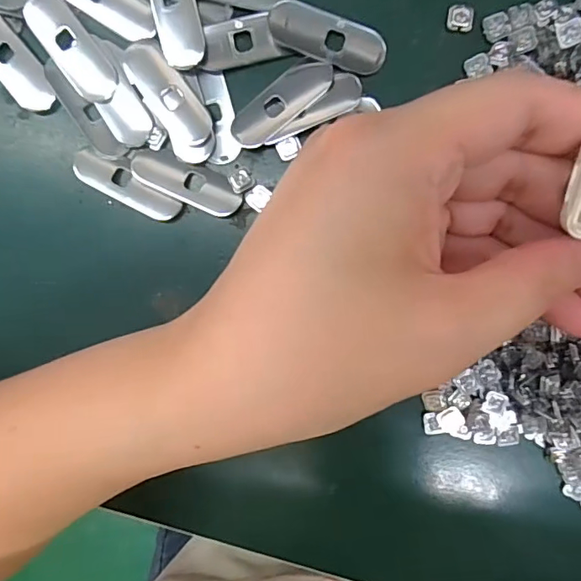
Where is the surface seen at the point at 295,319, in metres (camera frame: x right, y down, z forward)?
(0.001, 0.007, 0.108)

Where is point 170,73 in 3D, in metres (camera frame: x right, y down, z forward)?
(-0.052, -0.093, 0.216)

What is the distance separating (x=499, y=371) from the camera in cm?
21.4

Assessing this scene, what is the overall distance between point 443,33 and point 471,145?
13.2 cm

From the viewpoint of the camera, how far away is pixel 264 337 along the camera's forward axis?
112 millimetres

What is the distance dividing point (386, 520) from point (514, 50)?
0.22 m

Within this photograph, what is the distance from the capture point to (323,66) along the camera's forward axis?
21.3cm

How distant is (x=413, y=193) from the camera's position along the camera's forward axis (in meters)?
0.10

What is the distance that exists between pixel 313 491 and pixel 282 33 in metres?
0.21

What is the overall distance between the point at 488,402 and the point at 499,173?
0.13 meters

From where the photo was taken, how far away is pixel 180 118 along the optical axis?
8.58 inches

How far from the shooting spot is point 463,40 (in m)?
0.21

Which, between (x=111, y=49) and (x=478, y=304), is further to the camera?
(x=111, y=49)

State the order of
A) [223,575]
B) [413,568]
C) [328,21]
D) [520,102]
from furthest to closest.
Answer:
1. [223,575]
2. [413,568]
3. [328,21]
4. [520,102]

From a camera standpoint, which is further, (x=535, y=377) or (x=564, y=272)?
(x=535, y=377)

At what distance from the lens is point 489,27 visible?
207 mm

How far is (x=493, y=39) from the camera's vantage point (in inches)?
8.16

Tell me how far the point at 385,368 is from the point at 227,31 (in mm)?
172

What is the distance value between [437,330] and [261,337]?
39 mm

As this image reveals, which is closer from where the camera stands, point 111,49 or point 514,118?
point 514,118

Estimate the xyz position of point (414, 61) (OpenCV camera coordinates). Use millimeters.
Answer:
(53, -97, 212)

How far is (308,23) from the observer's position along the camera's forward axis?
0.21m

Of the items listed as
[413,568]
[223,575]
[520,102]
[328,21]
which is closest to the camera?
[520,102]
